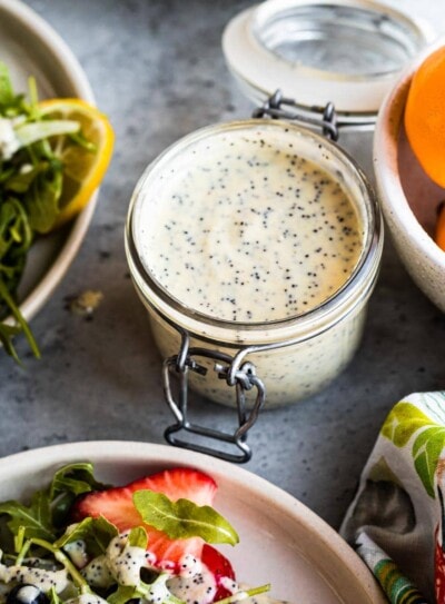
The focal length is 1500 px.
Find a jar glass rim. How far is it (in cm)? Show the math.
Location: (255, 326)
Opposite edges: (126, 248), (382, 226)
Size in pixels = sqrt((382 - 126)^2 + (248 - 226)^2) = 257 px
True size: about 9.2 cm
Depth = focal length * true size / size in pixels = 1500 * 9.2 / 257 = 53.7 cm
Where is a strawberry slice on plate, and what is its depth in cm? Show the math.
Location: (131, 516)
Opposite edges: (73, 510), (210, 504)
Size in pixels = sqrt((210 - 73)^2 + (510 - 504)^2) = 137 px
True size: about 4.9 cm
Depth = focal length * true size / size in pixels = 1500 * 4.9 / 137 = 53.6 cm
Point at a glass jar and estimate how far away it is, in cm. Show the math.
Location: (250, 342)
Opposite edges: (239, 121), (239, 444)
Size in pixels = 444 - 121 = 323 px
True size: about 11.8 cm
Depth = focal length * true size / size in pixels = 1500 * 11.8 / 323 = 54.8 cm
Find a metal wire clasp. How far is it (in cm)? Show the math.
Location: (231, 378)
Opposite edges: (183, 335), (239, 462)
Size in pixels = sqrt((239 - 183)^2 + (462 - 335)^2) = 139 px
True size: about 4.9 cm
Depth = focal length * true size / size in pixels = 1500 * 4.9 / 139 = 52.9 cm
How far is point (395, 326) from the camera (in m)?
0.611
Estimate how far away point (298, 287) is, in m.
0.546
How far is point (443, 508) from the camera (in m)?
0.517
